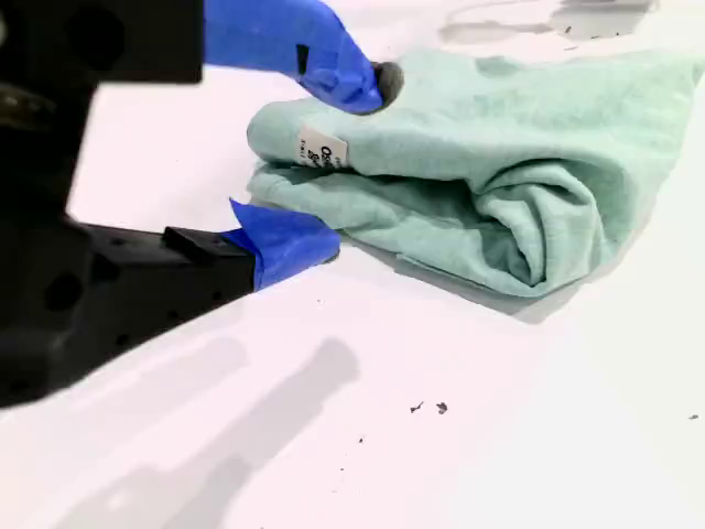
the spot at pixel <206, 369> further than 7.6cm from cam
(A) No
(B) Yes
B
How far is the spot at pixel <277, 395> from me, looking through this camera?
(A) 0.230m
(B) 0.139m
B
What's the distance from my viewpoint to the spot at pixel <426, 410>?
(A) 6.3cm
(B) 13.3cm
B
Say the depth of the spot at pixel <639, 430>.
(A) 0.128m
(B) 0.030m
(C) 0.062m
A
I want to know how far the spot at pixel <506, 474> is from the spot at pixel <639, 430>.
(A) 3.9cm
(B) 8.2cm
A
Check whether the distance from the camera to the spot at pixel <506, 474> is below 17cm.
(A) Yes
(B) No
A
